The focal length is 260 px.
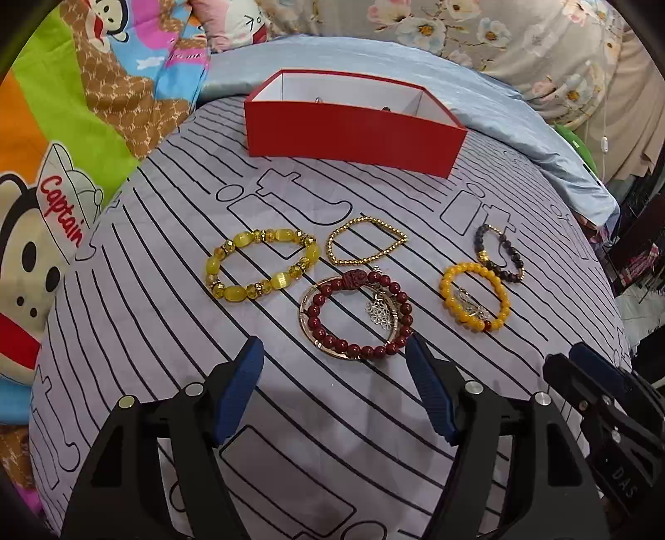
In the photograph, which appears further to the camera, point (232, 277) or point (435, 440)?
point (232, 277)

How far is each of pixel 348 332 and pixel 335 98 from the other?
0.360 metres

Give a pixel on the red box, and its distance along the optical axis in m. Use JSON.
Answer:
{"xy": [353, 129], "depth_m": 0.221}

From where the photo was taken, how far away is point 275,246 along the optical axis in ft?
0.603

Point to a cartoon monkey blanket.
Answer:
(62, 158)

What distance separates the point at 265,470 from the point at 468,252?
220 mm

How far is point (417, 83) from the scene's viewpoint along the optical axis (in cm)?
42.8

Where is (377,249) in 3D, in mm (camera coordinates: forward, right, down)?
(191, 34, -15)

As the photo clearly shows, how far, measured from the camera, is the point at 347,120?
212 millimetres

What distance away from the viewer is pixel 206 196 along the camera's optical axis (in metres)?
0.205

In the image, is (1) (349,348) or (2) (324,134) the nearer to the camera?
(1) (349,348)

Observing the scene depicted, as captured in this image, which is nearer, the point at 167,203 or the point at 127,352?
the point at 127,352

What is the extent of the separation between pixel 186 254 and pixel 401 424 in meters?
0.186

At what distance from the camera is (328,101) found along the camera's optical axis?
1.124ft

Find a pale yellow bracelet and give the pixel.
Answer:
(263, 264)

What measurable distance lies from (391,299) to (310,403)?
8.5 cm

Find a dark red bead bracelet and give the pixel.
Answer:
(356, 319)

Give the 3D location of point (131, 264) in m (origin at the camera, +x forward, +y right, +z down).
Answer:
(0.158, -0.160, -0.004)

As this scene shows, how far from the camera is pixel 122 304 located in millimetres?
139

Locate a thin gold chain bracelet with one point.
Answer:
(367,244)

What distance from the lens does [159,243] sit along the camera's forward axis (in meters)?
0.172

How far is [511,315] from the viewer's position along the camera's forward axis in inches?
6.68
